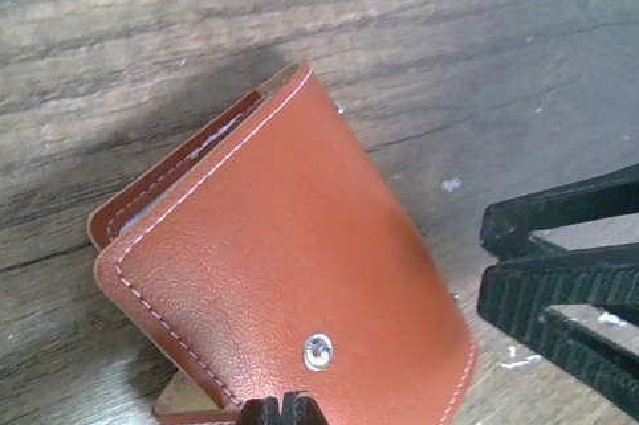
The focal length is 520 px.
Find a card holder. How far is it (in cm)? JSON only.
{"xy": [265, 256], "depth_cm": 11.4}
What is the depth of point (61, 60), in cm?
11.3
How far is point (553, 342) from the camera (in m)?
0.13
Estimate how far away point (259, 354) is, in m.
0.11
